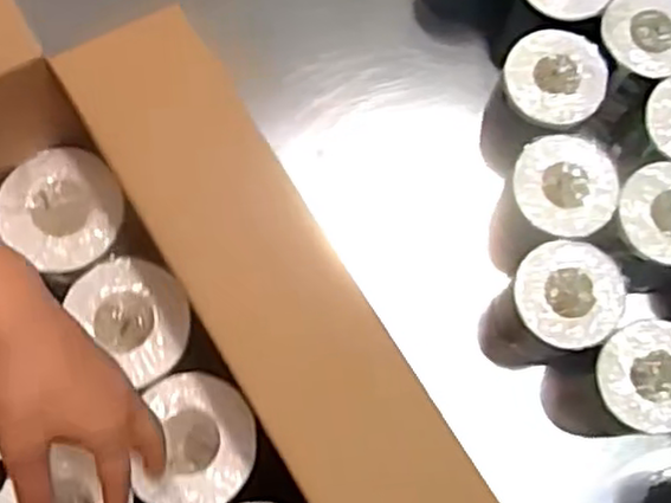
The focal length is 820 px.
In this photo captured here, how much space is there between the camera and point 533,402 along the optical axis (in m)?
0.836

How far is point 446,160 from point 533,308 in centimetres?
22.8

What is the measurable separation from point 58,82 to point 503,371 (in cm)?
53.4

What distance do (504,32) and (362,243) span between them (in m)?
0.265

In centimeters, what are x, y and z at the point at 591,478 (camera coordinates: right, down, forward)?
(24.4, 21.7, 79.4)

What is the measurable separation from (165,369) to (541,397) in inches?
16.42

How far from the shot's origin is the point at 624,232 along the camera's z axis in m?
0.717

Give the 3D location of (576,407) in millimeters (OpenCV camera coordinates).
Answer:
(236, 153, 812)

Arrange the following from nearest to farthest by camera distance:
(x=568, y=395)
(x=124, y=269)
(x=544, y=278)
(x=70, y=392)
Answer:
(x=70, y=392) < (x=124, y=269) < (x=544, y=278) < (x=568, y=395)

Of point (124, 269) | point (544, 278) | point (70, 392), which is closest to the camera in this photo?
point (70, 392)

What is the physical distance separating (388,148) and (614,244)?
26.1 centimetres

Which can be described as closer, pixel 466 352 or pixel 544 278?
pixel 544 278

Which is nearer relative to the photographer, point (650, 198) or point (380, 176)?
point (650, 198)

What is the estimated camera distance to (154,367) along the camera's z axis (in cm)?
58.4

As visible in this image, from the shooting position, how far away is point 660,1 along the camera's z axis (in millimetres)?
767

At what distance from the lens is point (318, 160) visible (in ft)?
2.929

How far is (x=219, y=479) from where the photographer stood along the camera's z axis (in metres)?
0.563

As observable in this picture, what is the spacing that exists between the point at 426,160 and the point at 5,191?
17.34 inches

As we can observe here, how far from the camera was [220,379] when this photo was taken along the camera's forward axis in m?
0.586

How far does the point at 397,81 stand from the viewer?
33.94 inches

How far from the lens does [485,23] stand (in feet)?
2.731

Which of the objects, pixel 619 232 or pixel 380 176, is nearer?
pixel 619 232

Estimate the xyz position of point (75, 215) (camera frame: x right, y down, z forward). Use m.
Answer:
(-0.190, -0.026, 0.599)
